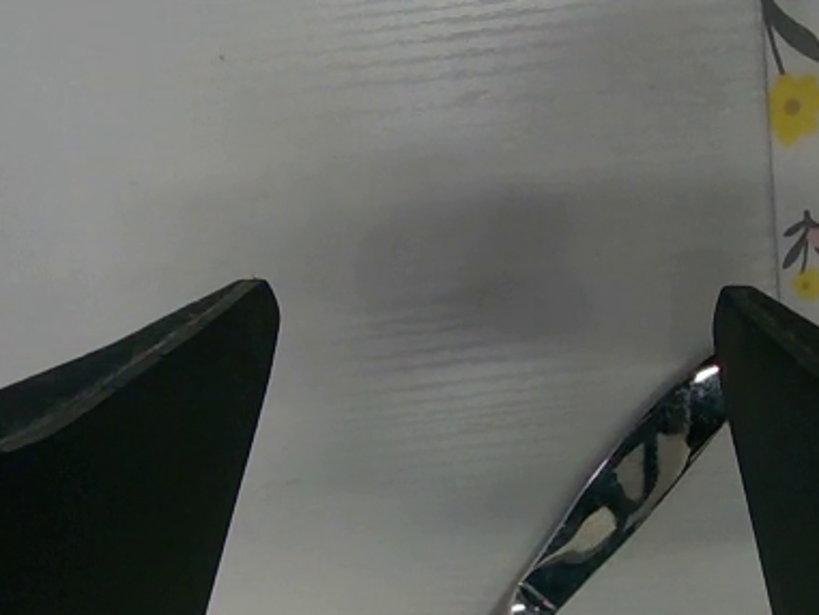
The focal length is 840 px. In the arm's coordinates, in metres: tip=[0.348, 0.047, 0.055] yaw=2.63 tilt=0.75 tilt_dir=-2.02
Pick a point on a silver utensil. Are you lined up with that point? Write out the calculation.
Silver utensil: pixel (609, 506)
Where the gripper would land if lowered vertically: (510, 259)
Error right in the image ≈ 0.023 m
Error up in the image ≈ -0.059 m
Image right, in the arm's axes = (cos(yaw), sin(yaw)) = (cos(2.63), sin(2.63)) = (-0.872, 0.490)
Image up, in the arm's axes = (-sin(yaw), cos(yaw)) = (-0.490, -0.872)
Move = error right × image right + error up × image up = 0.023 × (-0.872, 0.490) + (-0.059) × (-0.490, -0.872) = (0.009, 0.063) m
New position = tip + move = (0.348, 0.047) + (0.009, 0.063) = (0.357, 0.110) m
Length of the move = √(0.009² + 0.063²) = 0.064 m
Lined up (within 0.02 m)? 0.064 ≥ 0.02, so no
